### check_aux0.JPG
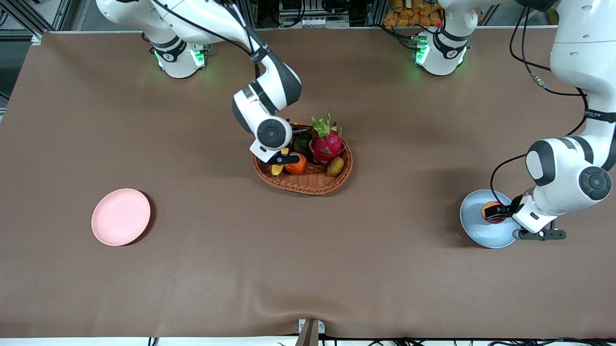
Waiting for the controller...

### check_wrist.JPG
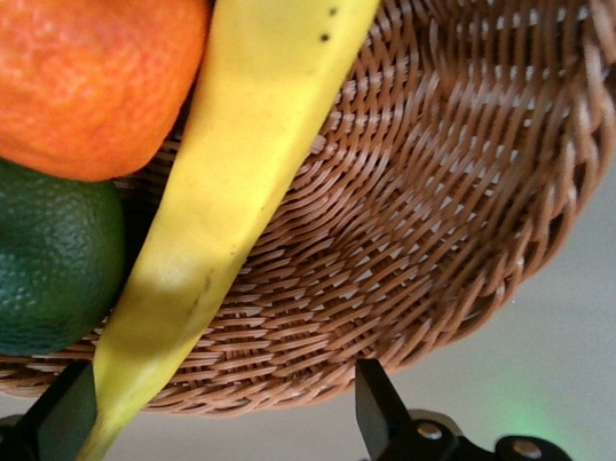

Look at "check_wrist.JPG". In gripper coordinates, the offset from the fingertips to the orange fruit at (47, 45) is thirty-two millimetres left, one hundred millimetres up and sixty-three millimetres back.
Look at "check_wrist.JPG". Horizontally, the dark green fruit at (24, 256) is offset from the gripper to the left.
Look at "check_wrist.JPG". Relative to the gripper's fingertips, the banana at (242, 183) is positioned seven millimetres right, seventy millimetres up and twenty-two millimetres back.
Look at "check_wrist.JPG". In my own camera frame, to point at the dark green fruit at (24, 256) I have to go up.
